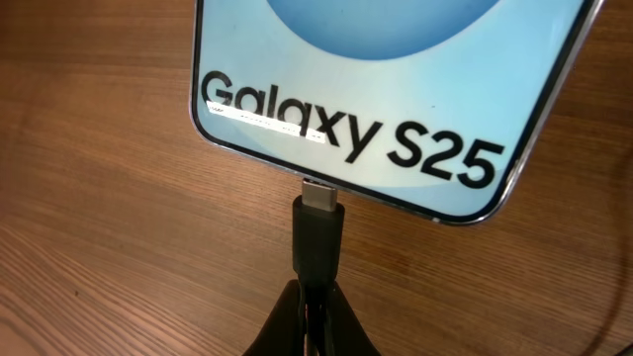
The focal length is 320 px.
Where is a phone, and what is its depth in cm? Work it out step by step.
Position in the image: (386, 95)
Endpoints: (191, 112), (548, 112)
Apparent span = 548 - 191 = 357 px
True span ≈ 7.1 cm
Distance from the camera = focal length * true span / apparent span = 320 * 7.1 / 357 = 6.4 cm
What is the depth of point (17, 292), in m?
0.402
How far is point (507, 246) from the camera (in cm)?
24.7
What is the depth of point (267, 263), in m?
0.305
